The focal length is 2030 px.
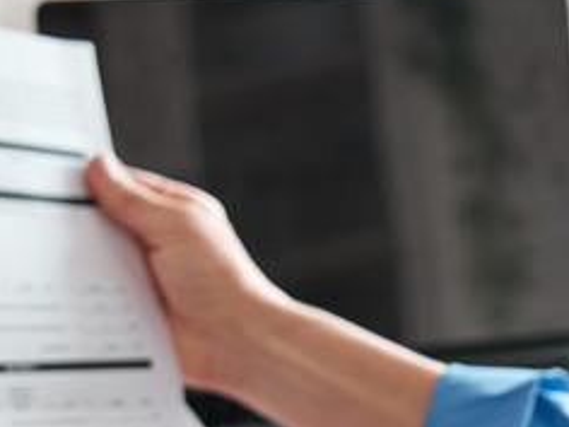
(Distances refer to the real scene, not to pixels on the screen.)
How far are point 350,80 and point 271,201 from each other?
12 centimetres

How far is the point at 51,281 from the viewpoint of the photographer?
124 centimetres

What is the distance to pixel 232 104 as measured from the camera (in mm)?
1478

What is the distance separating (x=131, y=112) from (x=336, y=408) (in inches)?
11.3

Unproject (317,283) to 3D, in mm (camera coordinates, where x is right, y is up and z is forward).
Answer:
(24, -51, 1485)

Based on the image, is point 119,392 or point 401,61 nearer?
point 119,392

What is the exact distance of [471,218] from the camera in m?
1.53

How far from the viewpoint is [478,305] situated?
1520 millimetres

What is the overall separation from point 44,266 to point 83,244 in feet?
0.13

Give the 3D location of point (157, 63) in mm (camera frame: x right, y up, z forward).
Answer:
(-90, 107, 1452)

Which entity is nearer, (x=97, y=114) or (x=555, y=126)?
(x=97, y=114)

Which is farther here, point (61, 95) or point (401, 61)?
point (401, 61)

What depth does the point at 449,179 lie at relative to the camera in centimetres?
154

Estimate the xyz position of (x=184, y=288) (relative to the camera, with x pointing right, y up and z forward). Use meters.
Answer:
(-0.06, -0.05, 1.30)

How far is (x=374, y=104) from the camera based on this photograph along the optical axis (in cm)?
153

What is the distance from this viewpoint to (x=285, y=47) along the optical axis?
1506 millimetres

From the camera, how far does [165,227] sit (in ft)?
4.25

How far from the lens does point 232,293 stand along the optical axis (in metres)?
1.31

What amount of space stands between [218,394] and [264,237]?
0.47 ft

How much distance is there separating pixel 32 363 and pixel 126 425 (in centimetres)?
7

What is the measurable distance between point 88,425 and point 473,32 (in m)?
0.52
